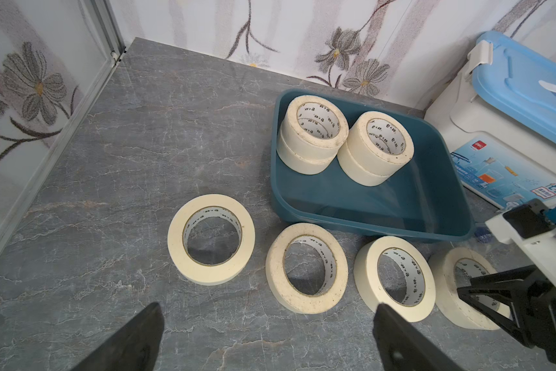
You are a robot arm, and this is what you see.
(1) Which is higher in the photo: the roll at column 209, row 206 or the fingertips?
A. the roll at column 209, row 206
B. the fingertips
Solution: A
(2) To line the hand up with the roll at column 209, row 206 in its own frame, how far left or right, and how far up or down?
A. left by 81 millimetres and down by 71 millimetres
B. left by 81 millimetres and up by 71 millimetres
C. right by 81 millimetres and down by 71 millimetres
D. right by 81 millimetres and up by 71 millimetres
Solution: A
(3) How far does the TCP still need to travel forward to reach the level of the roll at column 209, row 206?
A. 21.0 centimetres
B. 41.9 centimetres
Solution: A
